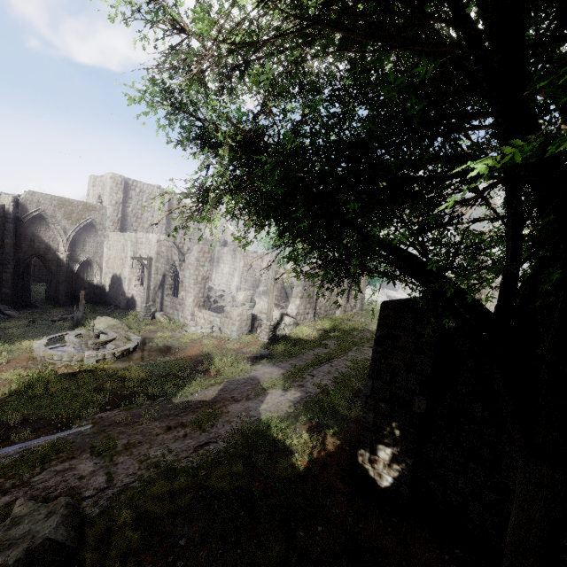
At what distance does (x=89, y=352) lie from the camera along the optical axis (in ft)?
40.0

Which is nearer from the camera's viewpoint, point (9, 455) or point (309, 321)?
point (9, 455)

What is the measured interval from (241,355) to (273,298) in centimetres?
454

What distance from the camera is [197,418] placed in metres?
9.00

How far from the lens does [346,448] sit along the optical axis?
27.4 feet

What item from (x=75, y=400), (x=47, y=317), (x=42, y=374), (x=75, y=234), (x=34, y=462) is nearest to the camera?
(x=34, y=462)

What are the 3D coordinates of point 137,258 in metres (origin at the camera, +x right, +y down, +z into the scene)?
(-10.48, -1.82, 20.39)

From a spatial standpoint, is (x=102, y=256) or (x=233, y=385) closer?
(x=233, y=385)

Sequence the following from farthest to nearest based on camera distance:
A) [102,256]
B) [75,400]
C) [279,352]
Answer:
[102,256] > [279,352] > [75,400]

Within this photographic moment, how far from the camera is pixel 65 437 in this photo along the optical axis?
7438 mm

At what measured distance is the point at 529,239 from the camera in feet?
8.05

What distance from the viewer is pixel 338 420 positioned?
32.3 ft

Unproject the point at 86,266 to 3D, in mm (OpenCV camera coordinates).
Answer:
(-19729, -1729, 28375)

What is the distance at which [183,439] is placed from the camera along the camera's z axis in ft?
26.0

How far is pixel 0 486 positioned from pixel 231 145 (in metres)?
8.34

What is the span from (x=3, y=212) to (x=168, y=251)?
42.5 feet

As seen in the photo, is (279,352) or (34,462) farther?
(279,352)

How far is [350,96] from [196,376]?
12029 mm

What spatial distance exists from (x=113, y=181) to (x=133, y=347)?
22710 mm

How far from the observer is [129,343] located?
14.4m

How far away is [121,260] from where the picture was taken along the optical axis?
90.4 feet

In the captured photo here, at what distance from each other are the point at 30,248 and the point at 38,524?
1060 inches

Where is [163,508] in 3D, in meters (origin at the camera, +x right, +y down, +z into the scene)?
(-2.45, 4.59, 5.78)
